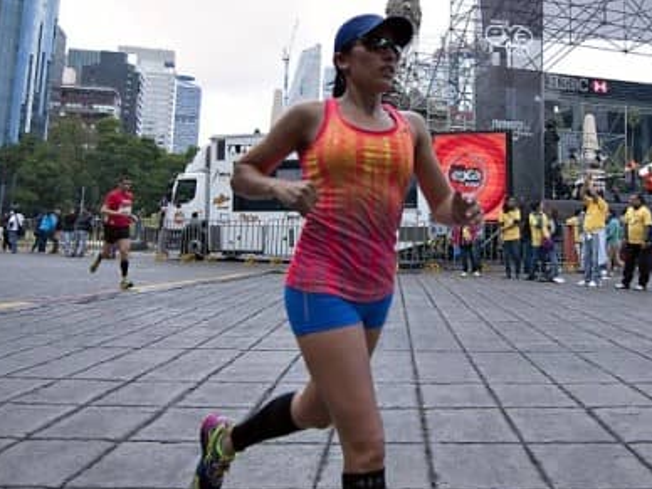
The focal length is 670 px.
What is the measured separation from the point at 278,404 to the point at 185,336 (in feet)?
14.3

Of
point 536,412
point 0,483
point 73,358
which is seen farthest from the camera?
point 73,358

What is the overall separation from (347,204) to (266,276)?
14.1 m

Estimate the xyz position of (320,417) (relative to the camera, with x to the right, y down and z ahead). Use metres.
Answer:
(0.00, 0.55, 2.23)

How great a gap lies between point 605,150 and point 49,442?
41.8 metres

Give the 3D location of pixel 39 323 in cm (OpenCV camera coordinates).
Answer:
(-288, 78, 745)

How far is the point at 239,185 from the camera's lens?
84.9 inches

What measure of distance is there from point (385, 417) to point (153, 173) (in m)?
62.3

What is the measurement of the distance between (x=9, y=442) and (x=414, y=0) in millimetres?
33795

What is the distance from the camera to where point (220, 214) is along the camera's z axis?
74.3ft

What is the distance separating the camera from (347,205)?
202cm

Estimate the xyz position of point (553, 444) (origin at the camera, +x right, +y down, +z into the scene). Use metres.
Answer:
(1.08, 0.94, 3.13)

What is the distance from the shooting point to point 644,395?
13.2 ft

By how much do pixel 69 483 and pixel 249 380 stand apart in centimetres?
179

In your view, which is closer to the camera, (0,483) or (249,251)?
(0,483)

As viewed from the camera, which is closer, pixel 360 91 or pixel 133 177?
pixel 360 91

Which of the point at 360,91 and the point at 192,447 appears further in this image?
the point at 192,447

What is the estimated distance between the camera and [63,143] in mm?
60892

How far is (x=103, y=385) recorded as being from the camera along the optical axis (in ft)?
14.7

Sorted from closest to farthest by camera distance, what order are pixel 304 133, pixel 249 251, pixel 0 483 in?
pixel 304 133
pixel 0 483
pixel 249 251

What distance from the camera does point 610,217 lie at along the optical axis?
21.3m

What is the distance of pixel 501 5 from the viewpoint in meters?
23.6

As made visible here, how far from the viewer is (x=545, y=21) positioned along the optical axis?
2399 cm
